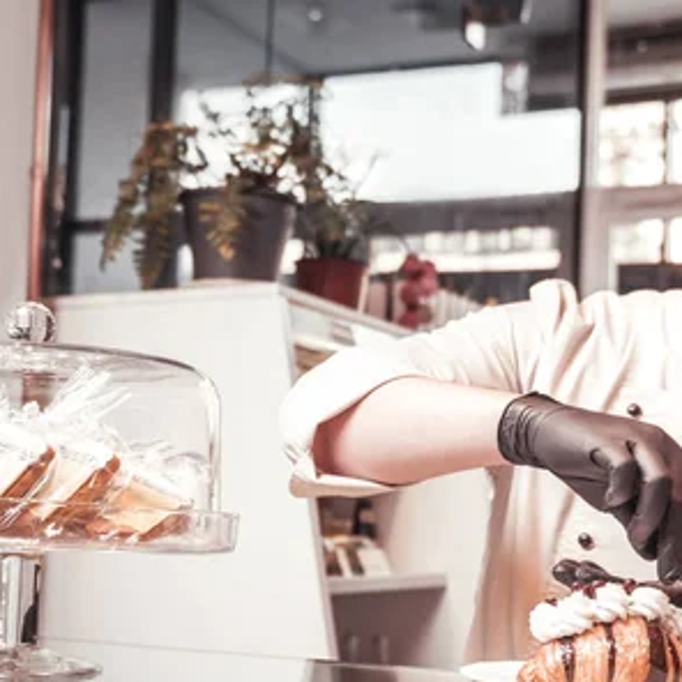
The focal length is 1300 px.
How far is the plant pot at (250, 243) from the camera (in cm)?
310.9
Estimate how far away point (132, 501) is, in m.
1.130
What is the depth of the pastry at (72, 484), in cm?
108.7
